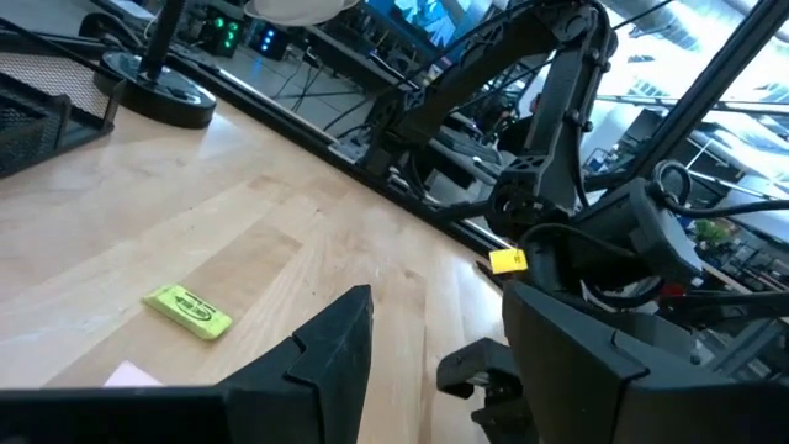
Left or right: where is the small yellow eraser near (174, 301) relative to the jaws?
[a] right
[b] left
b
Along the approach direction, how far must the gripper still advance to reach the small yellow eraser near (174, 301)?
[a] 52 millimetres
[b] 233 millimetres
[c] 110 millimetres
c
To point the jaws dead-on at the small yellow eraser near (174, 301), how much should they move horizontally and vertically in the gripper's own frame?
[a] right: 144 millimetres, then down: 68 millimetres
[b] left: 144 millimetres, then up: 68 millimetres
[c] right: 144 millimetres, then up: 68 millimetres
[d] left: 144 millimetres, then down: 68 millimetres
d
